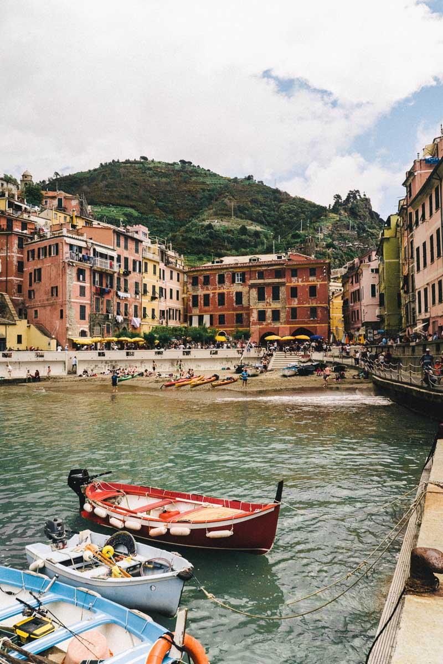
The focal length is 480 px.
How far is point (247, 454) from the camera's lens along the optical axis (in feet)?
63.8

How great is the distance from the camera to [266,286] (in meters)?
66.8

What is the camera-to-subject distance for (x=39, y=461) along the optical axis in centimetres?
1883

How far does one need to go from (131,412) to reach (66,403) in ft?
27.2

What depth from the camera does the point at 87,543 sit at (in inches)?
379

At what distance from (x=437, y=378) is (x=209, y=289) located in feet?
167

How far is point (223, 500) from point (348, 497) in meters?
4.24

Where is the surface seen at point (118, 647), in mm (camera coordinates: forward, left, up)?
(6590, 1429, -4371)

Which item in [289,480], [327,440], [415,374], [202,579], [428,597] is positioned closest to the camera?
[428,597]

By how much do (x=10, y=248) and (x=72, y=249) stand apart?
1092 centimetres

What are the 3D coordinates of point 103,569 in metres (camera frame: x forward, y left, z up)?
(8.56, 2.12, -4.28)

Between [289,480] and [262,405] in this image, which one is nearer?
[289,480]

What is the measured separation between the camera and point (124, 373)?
5397 cm

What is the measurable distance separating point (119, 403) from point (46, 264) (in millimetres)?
30754

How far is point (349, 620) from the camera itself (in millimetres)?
7910

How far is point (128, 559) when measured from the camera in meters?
8.91

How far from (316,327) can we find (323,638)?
58362mm

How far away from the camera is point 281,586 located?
9.12 m

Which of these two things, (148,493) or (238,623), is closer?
(238,623)

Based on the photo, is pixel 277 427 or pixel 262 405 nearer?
pixel 277 427

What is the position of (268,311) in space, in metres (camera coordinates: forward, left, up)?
(66.50, -6.61, 2.90)

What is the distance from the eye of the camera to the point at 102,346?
61594mm

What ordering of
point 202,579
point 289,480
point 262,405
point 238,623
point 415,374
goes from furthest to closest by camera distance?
point 262,405 > point 415,374 > point 289,480 > point 202,579 > point 238,623
